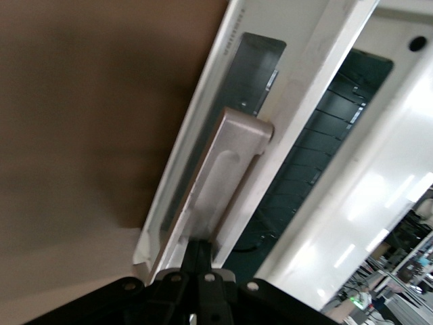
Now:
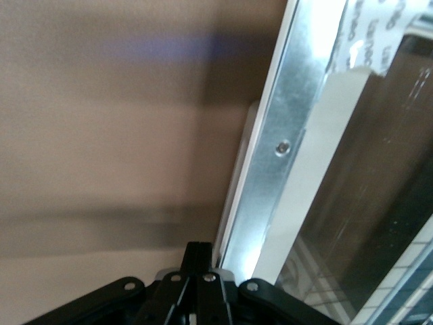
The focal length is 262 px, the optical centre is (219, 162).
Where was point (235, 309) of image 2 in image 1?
on the gripper
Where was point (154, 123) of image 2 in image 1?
out of view
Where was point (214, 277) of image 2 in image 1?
on the gripper
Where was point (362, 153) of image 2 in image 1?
[131, 66]
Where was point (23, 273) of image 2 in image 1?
out of view
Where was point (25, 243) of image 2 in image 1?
out of view
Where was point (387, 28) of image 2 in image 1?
out of view
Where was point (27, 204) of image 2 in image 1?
out of view
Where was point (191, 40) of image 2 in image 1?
out of view
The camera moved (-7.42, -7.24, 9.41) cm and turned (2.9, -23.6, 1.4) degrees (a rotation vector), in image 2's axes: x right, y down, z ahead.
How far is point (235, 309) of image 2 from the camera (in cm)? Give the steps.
Same point in image 1: it moves with the camera, so can't triangulate
Depth ≈ 8.0 cm
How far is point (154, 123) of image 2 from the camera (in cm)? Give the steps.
Same point in image 1: out of view, so can't triangulate
Depth ≈ 12.9 cm
